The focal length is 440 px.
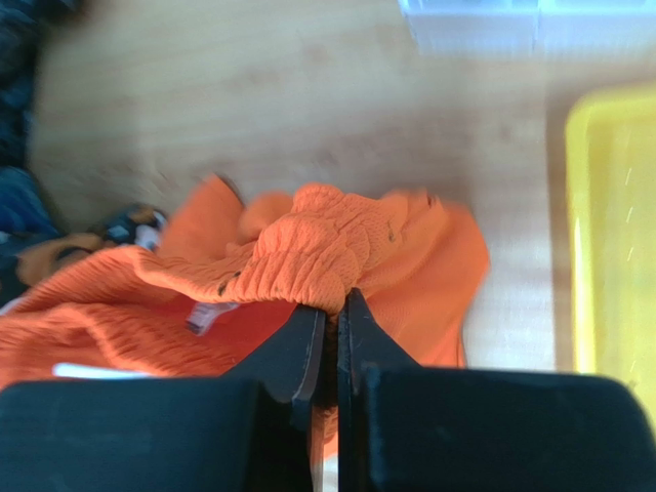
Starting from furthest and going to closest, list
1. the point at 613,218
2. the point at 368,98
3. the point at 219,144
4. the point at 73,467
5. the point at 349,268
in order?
the point at 219,144, the point at 368,98, the point at 613,218, the point at 349,268, the point at 73,467

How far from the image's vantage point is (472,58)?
338 mm

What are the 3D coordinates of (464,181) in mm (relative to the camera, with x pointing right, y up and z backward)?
(109, 51, -350)

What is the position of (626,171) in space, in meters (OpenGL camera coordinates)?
(0.214, 0.053, -0.311)

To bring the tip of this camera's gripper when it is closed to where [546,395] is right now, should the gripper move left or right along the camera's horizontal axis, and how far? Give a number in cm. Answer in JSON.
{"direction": "right", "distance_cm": 1.6}

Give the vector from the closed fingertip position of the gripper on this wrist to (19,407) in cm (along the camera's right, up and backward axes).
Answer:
(-2.4, 0.4, 11.6)

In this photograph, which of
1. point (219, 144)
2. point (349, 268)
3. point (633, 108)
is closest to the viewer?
point (349, 268)

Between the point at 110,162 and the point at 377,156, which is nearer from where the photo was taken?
the point at 377,156

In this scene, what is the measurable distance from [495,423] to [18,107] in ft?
2.015

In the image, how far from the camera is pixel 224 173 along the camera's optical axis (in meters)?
0.423

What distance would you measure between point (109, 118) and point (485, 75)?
14.72 inches

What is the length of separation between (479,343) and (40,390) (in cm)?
36.4

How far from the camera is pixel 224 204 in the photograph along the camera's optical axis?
1.351ft

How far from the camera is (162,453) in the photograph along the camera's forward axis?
0.031 meters

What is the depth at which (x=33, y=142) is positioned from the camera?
0.504 meters

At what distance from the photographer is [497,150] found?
33.9 cm

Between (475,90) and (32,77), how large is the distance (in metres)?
0.477

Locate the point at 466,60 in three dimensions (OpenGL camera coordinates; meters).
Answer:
(0.108, 0.144, -0.339)

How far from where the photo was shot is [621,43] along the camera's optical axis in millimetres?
297

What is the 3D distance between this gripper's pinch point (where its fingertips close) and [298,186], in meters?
0.262

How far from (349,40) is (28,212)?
1.220 feet

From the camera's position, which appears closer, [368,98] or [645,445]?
[645,445]

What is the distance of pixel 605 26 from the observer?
0.270 meters

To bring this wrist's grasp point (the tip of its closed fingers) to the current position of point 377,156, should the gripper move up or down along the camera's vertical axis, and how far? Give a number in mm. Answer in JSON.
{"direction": "up", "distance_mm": 92}

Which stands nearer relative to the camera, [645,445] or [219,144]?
[645,445]

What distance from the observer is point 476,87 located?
0.340m

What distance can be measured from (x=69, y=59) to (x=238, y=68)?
8.29 inches
